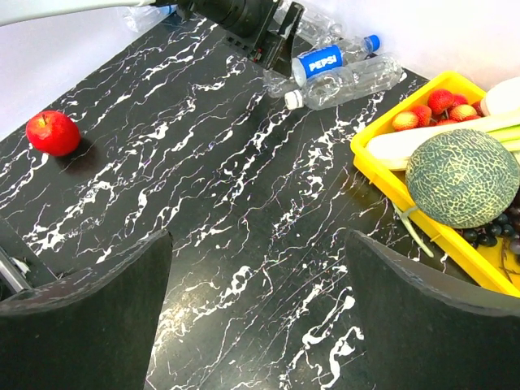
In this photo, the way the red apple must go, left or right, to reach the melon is right.
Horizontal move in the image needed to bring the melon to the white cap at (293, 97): left.
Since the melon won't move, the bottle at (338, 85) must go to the right in the image to meet it.
